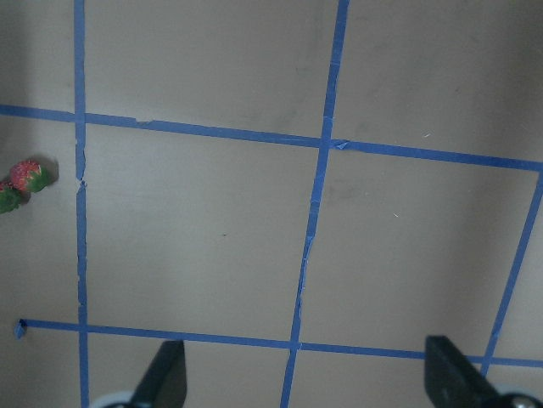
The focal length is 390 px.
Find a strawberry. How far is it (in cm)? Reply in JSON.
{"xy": [29, 176], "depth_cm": 37.3}
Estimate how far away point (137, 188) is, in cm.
40.5
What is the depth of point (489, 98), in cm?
39.0
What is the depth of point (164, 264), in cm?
42.9
